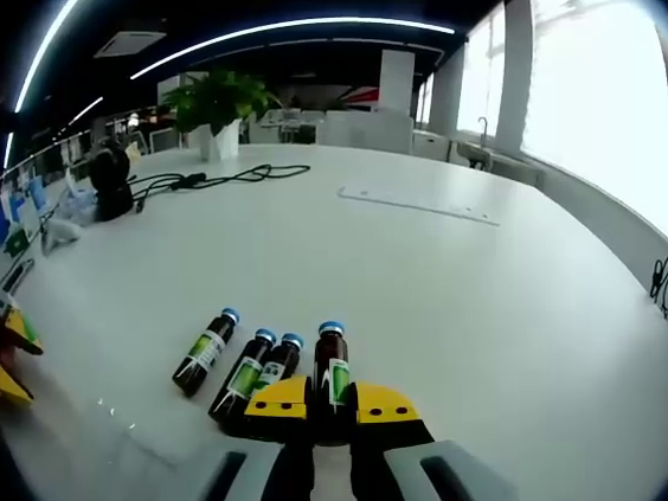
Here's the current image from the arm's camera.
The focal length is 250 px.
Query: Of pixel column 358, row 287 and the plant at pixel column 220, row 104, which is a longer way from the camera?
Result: It's the plant at pixel column 220, row 104.
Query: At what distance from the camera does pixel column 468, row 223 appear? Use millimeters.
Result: 368 mm or so.
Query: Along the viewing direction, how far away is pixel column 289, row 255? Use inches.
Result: I'd estimate 10.4 in.
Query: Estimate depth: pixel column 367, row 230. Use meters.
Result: It's 0.321 m away.
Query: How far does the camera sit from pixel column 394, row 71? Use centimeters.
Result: That's 426.5 cm.
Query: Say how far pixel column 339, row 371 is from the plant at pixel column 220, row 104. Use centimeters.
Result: They're about 76.2 cm apart.
